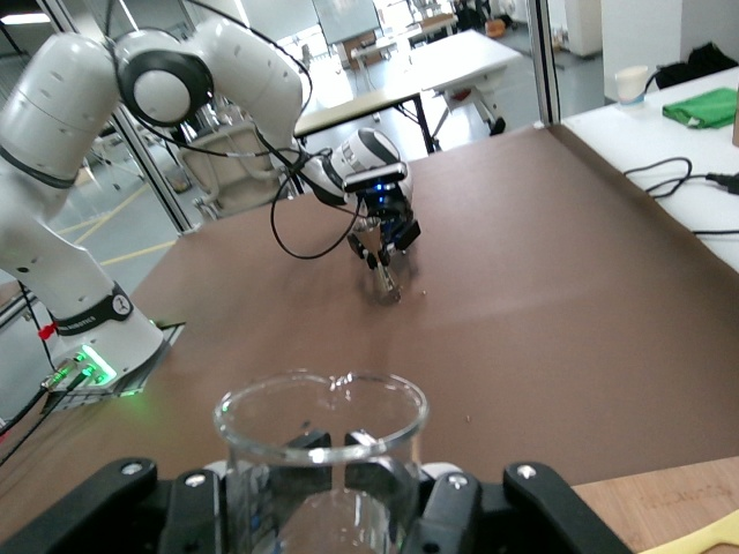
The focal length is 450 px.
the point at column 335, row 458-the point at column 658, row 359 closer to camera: The point at column 335, row 458.
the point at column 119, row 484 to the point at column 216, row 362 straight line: 725 mm.
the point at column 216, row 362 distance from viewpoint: 782 mm.
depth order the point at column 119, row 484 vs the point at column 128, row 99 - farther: The point at column 128, row 99.
